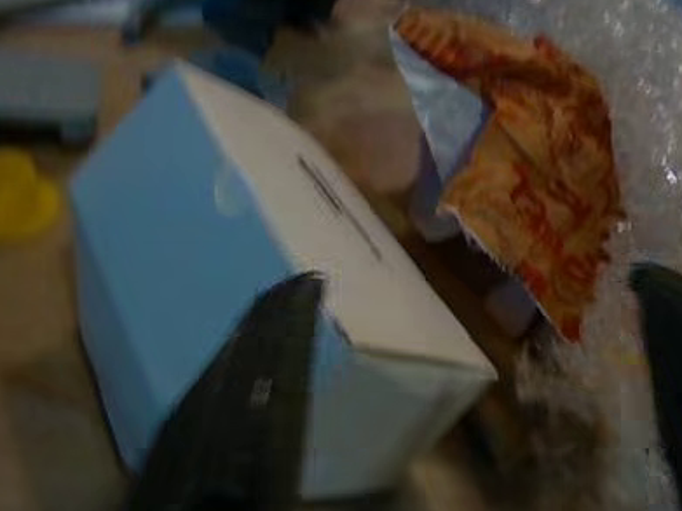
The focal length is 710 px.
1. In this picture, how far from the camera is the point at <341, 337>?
5.2 in
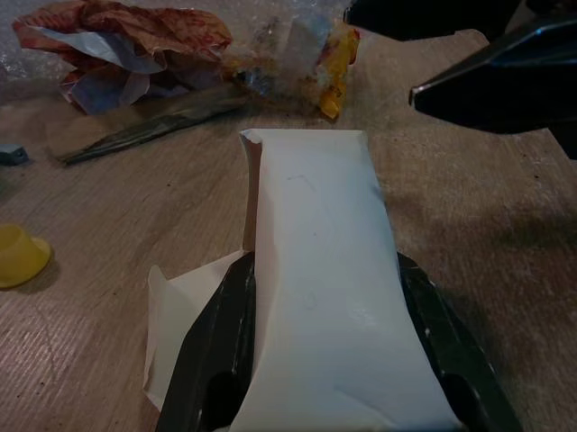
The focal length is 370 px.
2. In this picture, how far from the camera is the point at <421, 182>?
8.7 in
